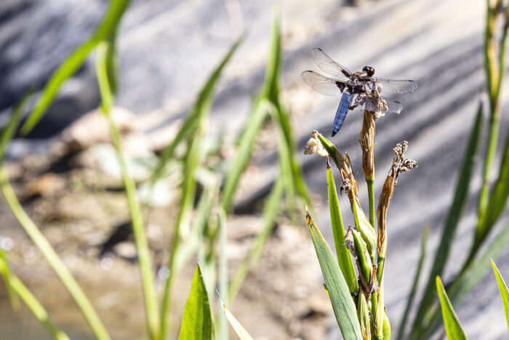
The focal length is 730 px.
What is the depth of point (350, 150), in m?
0.364
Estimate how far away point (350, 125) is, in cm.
37.8
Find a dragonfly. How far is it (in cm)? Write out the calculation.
Position in the image: (354, 87)
Edge pixels: (300, 74), (401, 103)
Size in the image = √((401 − 300)² + (103 − 74)²) = 105 px
Physical size ≈ 5.7 cm
Distance from the camera = focal length × physical size / size in the image = 730 × 5.7 / 105 = 39.6 cm
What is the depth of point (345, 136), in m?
0.372
